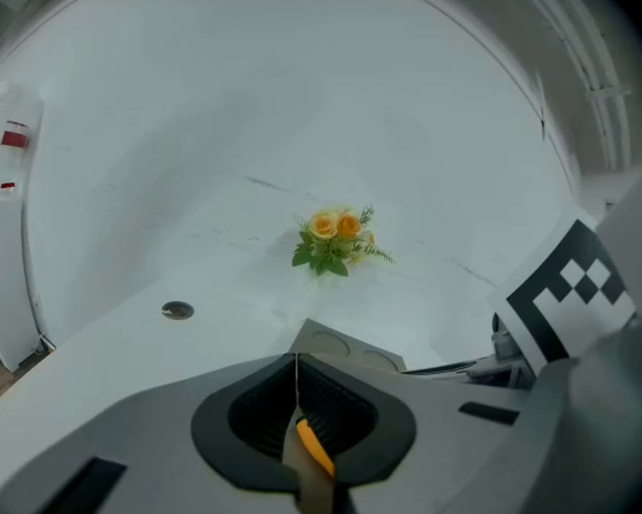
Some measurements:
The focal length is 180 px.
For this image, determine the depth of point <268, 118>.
0.353 m.
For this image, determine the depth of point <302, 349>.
0.281 m.
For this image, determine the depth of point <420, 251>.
0.496 m.
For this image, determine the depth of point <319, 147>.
0.389 m.
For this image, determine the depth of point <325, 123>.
0.379 m.
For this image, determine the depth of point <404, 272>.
0.500 m.
